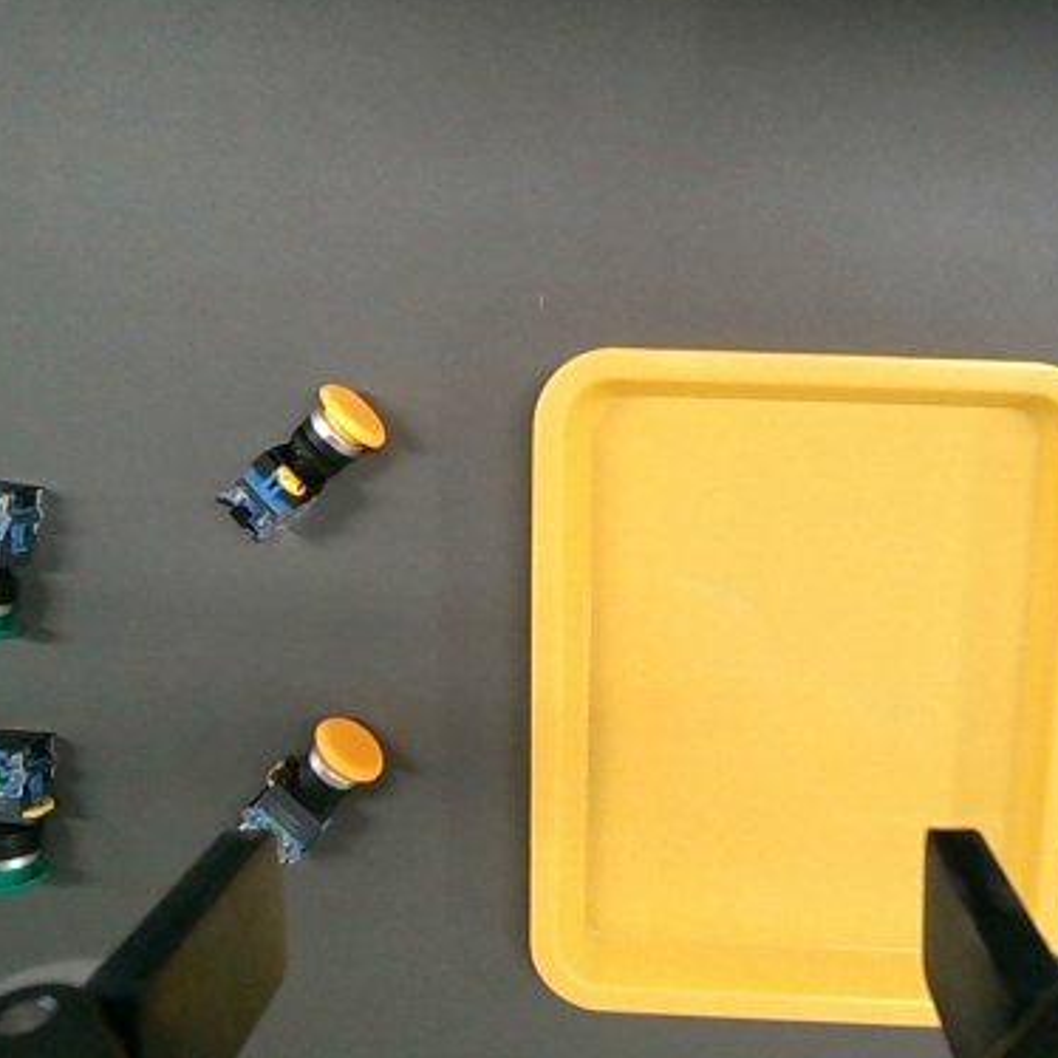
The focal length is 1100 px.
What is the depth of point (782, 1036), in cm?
58.7
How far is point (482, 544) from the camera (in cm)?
55.4
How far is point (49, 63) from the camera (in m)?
0.53
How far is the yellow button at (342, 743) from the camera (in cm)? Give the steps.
Actual span ~ 3.9 cm
Opposite edges: (321, 722), (375, 776)
Span in pixels = sqrt((375 - 321)**2 + (776 - 722)**2) = 76 px
Depth = focal length * actual span / span in pixels = 1100 * 3.9 / 76 = 56.4 cm
